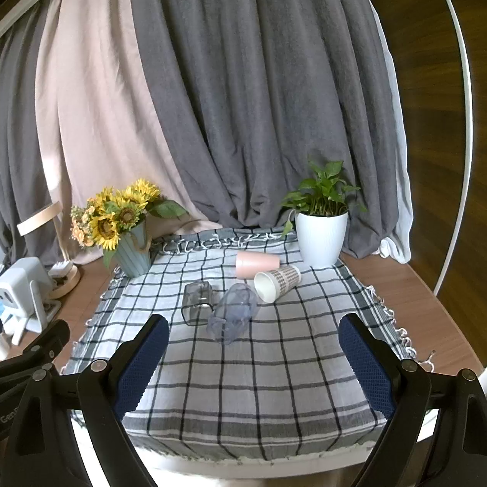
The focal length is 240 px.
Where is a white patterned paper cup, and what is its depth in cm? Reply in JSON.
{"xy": [276, 283], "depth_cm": 49.0}
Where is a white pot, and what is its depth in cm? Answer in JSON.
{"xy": [319, 235], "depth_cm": 55.5}
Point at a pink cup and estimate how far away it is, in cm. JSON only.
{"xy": [250, 262], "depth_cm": 56.6}
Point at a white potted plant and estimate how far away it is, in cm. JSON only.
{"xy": [319, 203], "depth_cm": 56.9}
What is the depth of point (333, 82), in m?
0.47
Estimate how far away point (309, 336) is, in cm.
42.3
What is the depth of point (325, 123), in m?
0.53
